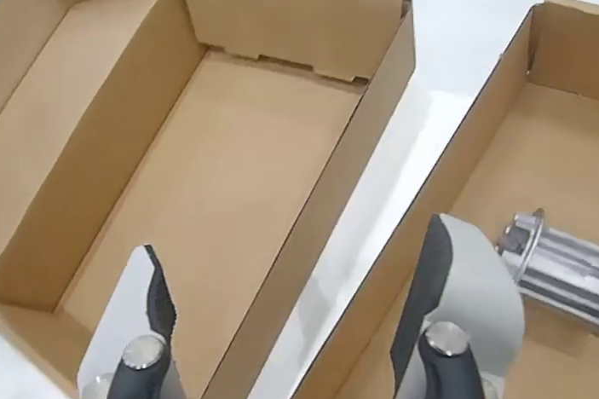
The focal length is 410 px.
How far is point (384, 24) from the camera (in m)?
0.27
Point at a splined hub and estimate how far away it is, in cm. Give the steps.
Position in the image: (578, 282)
Edge pixels: (551, 306), (585, 240)
Apparent size = √((585 − 551)² + (306 − 240)²) = 74 px
Real size ≈ 3.9 cm
Depth = focal length × real size / apparent size = 410 × 3.9 / 74 = 21.6 cm
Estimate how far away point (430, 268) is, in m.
0.10
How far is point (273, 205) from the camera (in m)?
0.32
